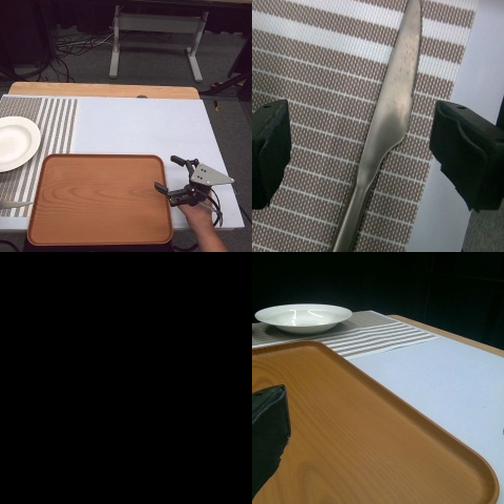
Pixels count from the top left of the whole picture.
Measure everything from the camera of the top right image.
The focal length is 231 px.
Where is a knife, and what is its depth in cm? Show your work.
Position in the image: (396, 104)
Opposite edges: (371, 123), (405, 133)
Span in pixels = √((405 - 371)² + (133 - 123)²) = 35 px
Real span ≈ 2.1 cm
Depth = focal length × real span / span in pixels = 231 × 2.1 / 35 = 13.9 cm
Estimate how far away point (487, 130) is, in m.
0.075
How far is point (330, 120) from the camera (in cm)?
14.2
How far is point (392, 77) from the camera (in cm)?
13.9
